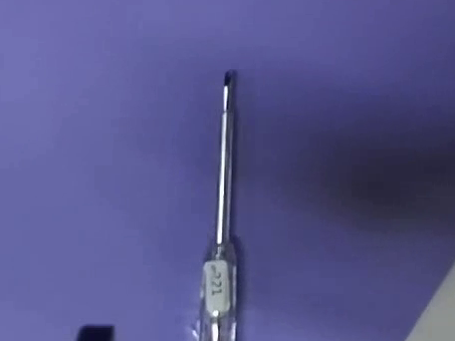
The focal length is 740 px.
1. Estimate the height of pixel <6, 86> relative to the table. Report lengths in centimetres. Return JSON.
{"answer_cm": 0}
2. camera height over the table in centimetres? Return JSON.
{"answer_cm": 29}
